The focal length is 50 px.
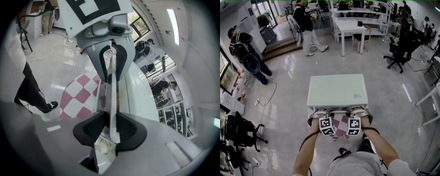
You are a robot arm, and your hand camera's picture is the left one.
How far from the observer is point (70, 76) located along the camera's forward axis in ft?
3.00

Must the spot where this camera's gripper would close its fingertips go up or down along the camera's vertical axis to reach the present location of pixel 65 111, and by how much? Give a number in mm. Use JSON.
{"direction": "down", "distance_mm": 70}

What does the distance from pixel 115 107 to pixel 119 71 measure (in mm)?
83

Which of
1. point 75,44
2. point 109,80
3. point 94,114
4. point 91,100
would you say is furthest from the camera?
point 75,44

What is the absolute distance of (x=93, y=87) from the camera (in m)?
0.35

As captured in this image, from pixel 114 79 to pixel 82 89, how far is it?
24.7 cm

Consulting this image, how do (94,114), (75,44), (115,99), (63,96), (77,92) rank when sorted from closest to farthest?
(94,114) → (115,99) → (63,96) → (77,92) → (75,44)

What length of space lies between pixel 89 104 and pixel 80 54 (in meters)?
1.67

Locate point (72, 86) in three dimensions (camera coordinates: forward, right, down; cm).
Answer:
(26.2, -22.3, 0.4)

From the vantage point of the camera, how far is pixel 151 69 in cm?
342.6

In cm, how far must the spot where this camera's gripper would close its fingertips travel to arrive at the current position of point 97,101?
20.1

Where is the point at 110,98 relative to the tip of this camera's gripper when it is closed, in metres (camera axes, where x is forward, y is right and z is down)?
(0.009, 0.005, -0.026)

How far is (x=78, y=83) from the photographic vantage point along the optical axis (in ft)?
0.95

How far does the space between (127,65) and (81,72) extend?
1.29 meters

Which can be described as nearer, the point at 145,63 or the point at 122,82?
the point at 122,82

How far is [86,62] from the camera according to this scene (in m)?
1.33

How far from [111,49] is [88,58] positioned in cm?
152.4

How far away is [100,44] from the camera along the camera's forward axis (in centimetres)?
7.9

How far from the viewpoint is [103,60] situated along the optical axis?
0.11 metres

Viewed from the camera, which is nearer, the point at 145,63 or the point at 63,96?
the point at 63,96

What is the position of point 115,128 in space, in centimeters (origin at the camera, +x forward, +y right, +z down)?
(8.5, 0.9, 8.3)

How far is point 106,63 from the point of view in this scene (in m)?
1.88

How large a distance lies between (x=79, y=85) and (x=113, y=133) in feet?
1.01

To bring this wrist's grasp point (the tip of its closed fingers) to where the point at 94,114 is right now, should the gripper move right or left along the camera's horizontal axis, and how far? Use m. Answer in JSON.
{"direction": "left", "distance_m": 0.021}

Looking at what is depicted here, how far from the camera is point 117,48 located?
110 millimetres

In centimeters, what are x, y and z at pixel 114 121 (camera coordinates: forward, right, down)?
(9.1, 0.6, 7.1)

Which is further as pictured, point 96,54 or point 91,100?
point 91,100
